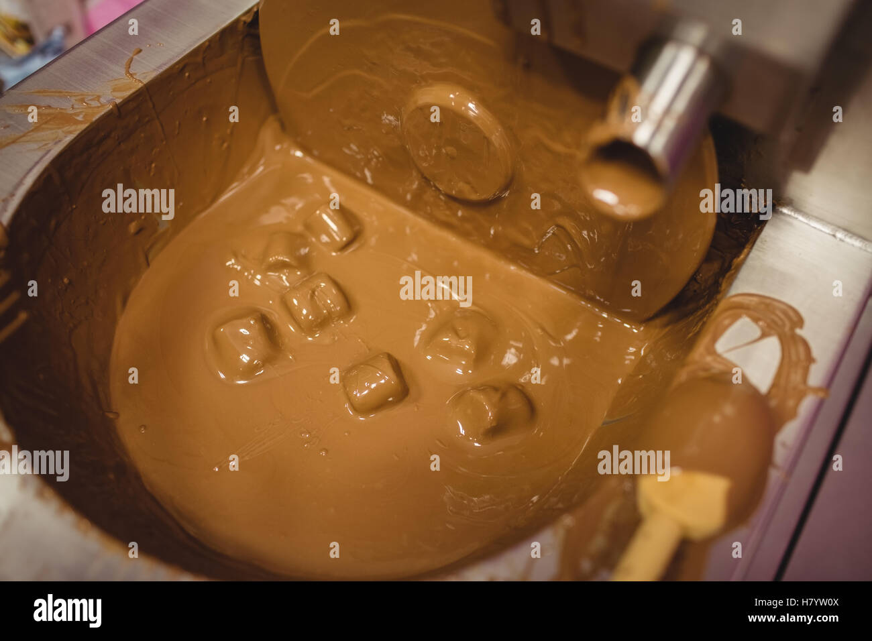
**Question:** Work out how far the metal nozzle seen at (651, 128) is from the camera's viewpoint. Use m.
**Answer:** Around 0.310 m.

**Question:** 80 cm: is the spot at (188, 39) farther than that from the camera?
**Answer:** No.

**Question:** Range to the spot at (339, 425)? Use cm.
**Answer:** Around 45.5 cm.

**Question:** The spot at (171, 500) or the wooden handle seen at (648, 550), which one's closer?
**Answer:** The wooden handle seen at (648, 550).

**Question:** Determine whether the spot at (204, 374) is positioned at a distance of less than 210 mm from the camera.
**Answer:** No.

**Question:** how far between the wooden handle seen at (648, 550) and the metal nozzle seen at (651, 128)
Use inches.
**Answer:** Around 6.9 in.

